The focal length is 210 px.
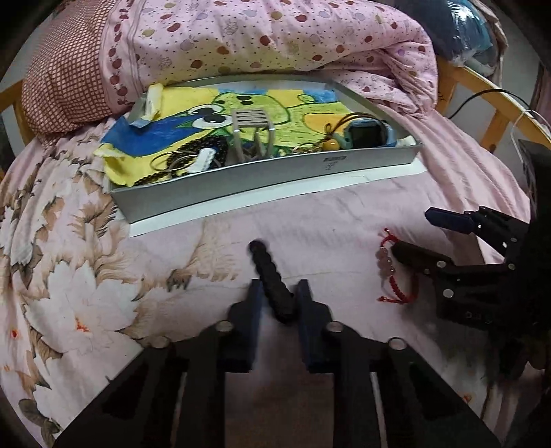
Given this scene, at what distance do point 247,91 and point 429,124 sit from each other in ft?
1.283

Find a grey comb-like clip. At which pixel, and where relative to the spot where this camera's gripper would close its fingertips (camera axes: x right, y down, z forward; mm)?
[250, 117], offset (-20, -125, 17)

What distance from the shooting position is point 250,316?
87 mm

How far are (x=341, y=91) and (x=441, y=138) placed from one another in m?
0.228

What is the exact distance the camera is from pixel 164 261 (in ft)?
0.404

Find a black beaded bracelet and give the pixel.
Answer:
[272,278]

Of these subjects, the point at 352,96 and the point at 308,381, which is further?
the point at 352,96

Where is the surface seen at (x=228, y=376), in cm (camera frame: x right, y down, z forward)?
(-2.4, 7.2, 8.6)

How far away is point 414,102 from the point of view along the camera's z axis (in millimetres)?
331

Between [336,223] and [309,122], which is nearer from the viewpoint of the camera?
[336,223]

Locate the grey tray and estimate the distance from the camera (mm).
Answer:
(269, 182), 167 mm

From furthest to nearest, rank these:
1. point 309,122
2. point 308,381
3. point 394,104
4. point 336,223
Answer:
point 394,104
point 309,122
point 336,223
point 308,381

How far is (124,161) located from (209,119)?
0.446 ft

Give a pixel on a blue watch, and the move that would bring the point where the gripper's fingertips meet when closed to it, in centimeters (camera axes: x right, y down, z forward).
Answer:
(365,133), offset (9.5, -14.1, 6.4)

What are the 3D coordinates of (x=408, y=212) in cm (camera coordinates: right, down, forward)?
(12.7, -1.9, 17.4)

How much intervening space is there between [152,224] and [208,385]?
12.8 cm

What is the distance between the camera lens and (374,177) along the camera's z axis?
201mm

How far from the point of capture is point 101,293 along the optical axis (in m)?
0.101

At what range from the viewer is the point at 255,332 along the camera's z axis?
8.1 cm

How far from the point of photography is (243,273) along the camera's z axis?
12.3cm

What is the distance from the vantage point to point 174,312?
0.341ft
